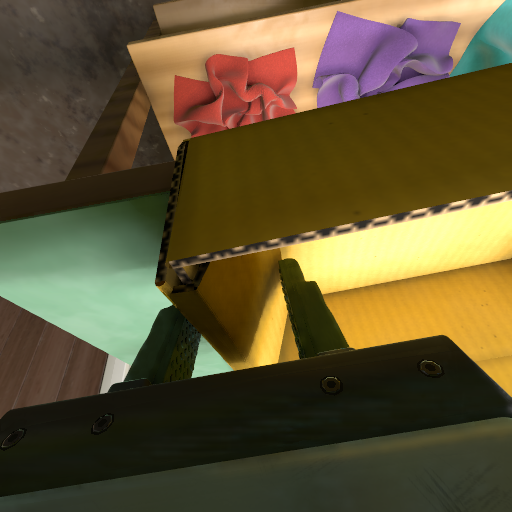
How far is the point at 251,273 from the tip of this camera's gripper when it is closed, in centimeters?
5.0

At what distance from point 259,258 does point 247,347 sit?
0.04 meters

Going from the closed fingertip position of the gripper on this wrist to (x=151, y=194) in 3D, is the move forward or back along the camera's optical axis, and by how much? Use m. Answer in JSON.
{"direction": "back", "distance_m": 0.026}

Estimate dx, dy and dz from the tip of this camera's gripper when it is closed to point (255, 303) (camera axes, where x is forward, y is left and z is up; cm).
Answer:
(-3.9, -0.8, -0.5)

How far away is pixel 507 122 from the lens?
6.9 centimetres

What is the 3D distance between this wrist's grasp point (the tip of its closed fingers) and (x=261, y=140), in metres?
0.08

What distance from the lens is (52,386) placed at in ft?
1.94

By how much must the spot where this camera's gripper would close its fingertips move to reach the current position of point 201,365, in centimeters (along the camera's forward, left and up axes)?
(18.6, 6.3, -12.7)

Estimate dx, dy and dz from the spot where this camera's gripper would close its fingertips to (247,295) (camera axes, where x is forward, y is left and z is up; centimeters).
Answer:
(-5.1, -0.5, 0.0)

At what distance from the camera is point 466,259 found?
0.20 metres

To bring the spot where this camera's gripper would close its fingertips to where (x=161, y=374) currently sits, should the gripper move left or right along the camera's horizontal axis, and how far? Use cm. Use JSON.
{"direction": "left", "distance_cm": 2.3}

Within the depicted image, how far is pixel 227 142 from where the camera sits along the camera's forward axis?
93mm

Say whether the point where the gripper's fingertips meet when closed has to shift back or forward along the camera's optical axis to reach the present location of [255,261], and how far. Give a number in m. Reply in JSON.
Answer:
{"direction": "back", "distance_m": 0.045}

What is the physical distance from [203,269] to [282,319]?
12.9cm

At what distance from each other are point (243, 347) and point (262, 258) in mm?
38

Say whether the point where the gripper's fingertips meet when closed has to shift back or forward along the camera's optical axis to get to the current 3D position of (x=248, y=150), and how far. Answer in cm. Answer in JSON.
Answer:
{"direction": "back", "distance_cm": 6.6}

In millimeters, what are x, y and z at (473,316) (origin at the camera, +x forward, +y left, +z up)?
(187, -157, -44)

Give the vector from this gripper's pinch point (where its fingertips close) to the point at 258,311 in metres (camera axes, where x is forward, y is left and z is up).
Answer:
(-0.033, -0.009, -0.010)

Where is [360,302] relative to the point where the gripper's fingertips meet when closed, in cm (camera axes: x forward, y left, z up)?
(5.4, -9.1, -2.1)

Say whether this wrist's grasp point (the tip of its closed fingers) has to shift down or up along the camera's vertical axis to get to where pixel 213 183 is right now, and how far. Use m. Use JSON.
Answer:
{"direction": "up", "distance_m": 0.037}
